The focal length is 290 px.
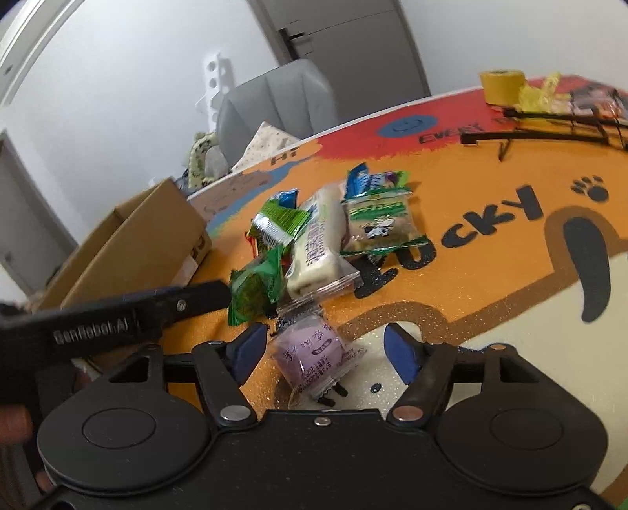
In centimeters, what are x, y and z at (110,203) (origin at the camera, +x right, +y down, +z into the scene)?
(-184.3, -48.3, 203.3)

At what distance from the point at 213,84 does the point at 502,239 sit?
1926mm

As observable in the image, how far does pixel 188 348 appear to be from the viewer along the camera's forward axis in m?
0.225

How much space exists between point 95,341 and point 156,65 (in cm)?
215.3

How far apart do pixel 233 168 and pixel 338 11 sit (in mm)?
1327

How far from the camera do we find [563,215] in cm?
16.9

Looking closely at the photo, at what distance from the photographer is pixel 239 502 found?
0.033 m

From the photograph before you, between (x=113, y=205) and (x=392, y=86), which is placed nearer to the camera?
(x=392, y=86)

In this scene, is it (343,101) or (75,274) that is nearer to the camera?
(75,274)

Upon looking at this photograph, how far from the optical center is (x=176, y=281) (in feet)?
0.884

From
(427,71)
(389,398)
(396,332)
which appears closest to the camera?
(396,332)

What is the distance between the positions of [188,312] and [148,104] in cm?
216.9

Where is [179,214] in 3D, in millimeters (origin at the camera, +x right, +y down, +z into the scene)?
(-152, -48, 284)

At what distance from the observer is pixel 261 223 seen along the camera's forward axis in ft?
0.801

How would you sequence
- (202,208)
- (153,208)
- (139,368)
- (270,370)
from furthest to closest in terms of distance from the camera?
(202,208) → (153,208) → (270,370) → (139,368)

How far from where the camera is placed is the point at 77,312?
0.087 metres

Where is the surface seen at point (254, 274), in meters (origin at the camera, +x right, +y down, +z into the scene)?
(-0.049, 0.011, 0.207)

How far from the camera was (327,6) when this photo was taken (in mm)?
1315

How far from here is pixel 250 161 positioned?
0.993m

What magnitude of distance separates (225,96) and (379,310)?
1121 mm

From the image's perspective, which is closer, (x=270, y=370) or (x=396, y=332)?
(x=396, y=332)

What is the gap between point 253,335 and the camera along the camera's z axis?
120mm

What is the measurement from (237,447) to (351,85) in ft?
6.619
